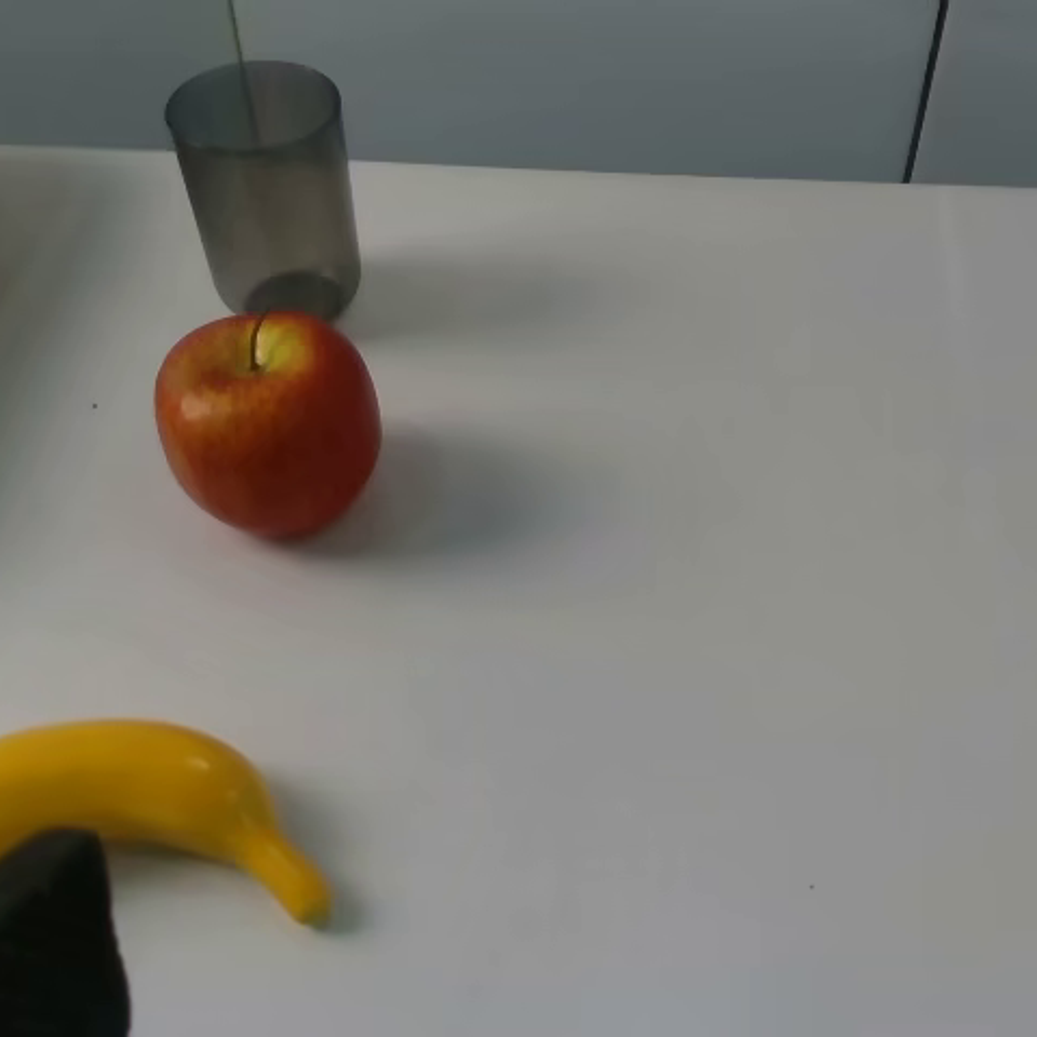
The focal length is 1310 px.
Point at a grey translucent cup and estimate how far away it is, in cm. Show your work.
Pixel: (266, 182)
Opposite edges: (187, 189), (349, 169)
Size in the image = √((349 − 187)² + (189 − 169)²) = 163 px
True size ≈ 6.5 cm
Distance from the camera = focal length × true size / size in the image = 1310 × 6.5 / 163 = 52.2 cm
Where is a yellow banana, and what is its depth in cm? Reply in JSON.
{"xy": [85, 809], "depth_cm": 38.6}
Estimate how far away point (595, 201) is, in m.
0.640
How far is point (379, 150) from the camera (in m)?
0.776
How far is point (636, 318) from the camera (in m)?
0.582
